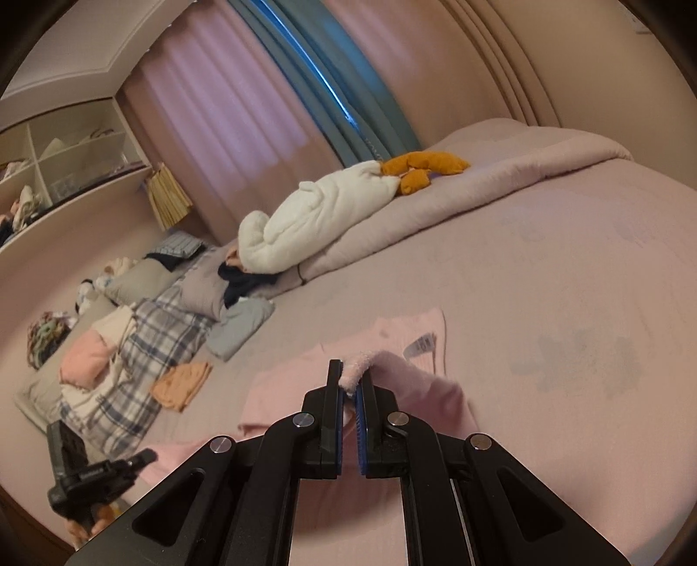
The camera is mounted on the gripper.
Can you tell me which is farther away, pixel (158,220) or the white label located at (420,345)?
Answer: pixel (158,220)
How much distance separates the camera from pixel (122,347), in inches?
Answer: 28.3 inches
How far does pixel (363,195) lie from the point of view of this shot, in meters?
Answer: 0.748 meters
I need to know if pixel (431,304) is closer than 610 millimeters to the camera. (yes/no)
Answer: yes
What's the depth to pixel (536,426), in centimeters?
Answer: 19.4 centimeters
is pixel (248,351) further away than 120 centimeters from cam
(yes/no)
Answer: no
